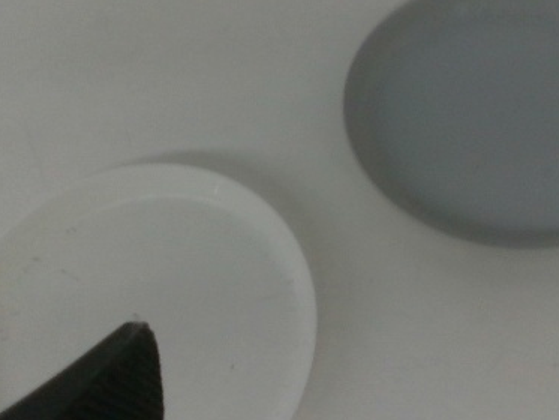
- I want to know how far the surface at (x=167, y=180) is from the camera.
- Depth: 39.8cm.
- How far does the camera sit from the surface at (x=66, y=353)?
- 36.6cm or so.
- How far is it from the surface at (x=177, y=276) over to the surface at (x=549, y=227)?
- About 20.1cm, straight-line.
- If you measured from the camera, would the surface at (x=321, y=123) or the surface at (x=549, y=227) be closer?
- The surface at (x=549, y=227) is closer to the camera.
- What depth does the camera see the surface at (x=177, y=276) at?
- Roughly 37.5cm from the viewpoint.
